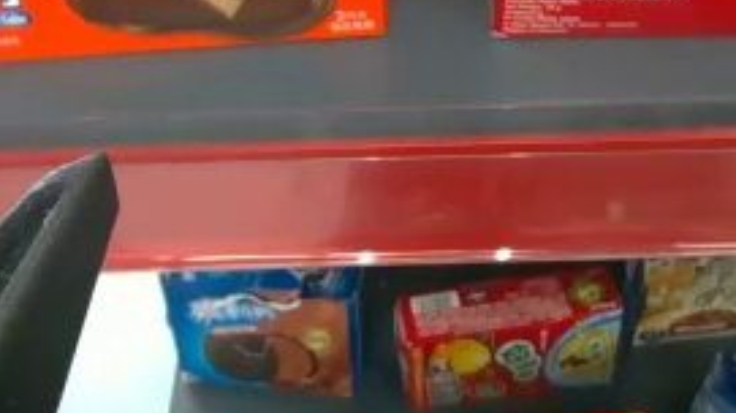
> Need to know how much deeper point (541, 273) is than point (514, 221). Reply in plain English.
I'd say 0.279 m.
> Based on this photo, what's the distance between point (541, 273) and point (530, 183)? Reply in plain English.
Approximately 0.292 m.
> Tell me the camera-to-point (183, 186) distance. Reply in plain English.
Point (183, 186) sits about 0.255 m away.
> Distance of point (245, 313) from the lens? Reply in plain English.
Looks like 0.545 m.
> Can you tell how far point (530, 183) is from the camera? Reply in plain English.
It's about 0.252 m away.
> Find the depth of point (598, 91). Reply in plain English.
Estimated at 0.258 m.
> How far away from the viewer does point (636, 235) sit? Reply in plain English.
Estimated at 0.257 m.
